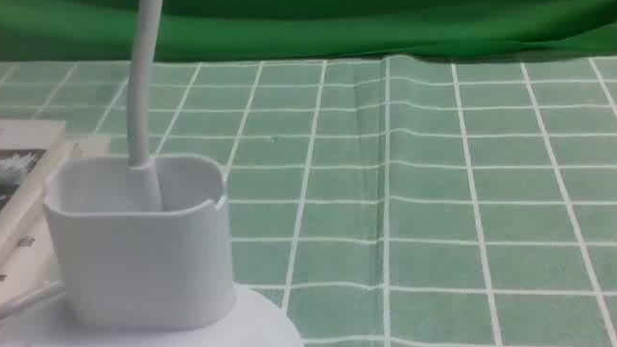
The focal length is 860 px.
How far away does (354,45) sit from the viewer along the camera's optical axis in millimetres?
656

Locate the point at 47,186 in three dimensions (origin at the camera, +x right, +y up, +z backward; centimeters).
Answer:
(-10.1, -0.5, -33.3)

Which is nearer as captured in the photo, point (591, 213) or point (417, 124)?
point (591, 213)

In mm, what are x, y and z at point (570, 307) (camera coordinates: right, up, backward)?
(120, -62, -396)

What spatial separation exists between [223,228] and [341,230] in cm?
13.4

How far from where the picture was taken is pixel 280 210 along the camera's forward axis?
1.560 ft

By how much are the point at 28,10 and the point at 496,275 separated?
1.378 ft

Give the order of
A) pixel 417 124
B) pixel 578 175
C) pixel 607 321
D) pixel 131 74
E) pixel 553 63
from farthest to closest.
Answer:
pixel 553 63, pixel 417 124, pixel 578 175, pixel 607 321, pixel 131 74

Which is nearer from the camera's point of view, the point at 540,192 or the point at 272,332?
the point at 272,332

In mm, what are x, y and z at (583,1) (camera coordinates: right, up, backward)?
(202, 126, -645)

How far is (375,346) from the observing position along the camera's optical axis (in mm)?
377

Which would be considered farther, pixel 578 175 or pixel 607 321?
pixel 578 175

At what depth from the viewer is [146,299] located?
337 mm

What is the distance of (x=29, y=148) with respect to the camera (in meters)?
0.468

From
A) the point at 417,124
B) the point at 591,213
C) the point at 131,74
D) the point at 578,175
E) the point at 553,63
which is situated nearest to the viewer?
the point at 131,74

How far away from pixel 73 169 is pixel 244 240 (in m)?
0.130

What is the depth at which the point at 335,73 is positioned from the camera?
63.0 cm

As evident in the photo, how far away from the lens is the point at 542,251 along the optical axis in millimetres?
434

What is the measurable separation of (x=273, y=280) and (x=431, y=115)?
7.77 inches

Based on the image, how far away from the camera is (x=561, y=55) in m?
0.643

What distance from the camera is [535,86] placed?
59.8 cm

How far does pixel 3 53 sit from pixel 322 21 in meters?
0.245

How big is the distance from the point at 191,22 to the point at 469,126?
0.239 m
